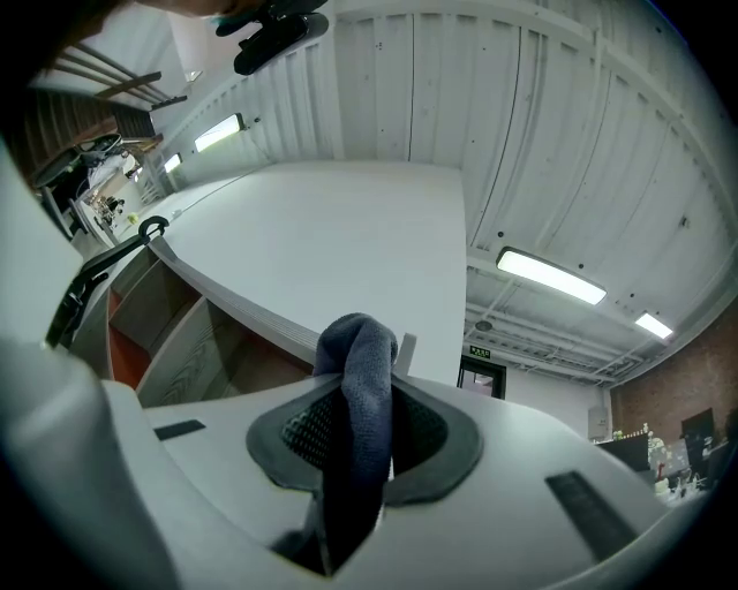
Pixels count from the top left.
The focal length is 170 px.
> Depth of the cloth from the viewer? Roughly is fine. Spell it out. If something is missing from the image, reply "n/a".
Seven centimetres
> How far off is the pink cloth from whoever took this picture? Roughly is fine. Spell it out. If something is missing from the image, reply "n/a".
n/a
